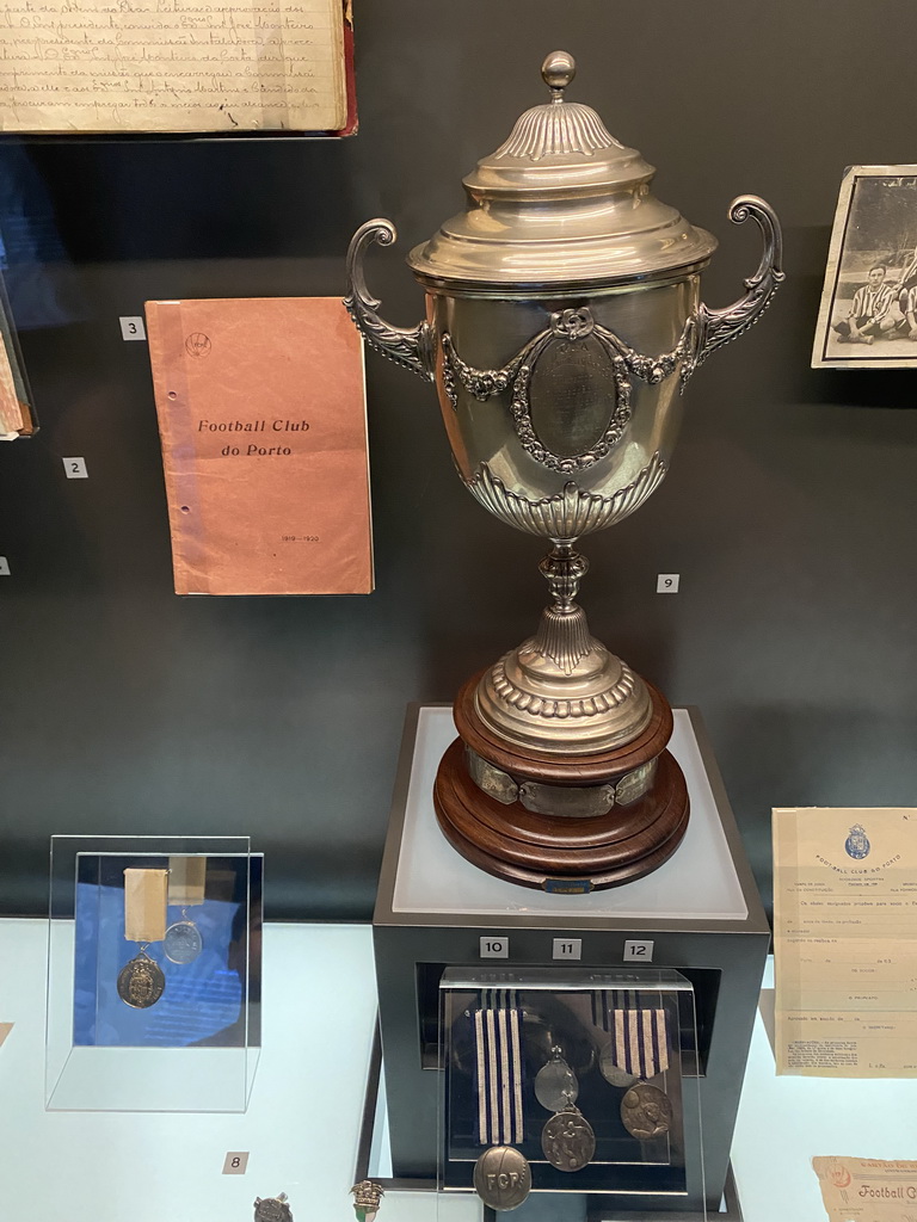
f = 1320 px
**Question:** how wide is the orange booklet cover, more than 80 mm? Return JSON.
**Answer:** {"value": true}

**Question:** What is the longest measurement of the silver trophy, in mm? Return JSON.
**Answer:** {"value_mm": 496}

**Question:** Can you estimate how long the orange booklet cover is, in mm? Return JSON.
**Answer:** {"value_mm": 216}

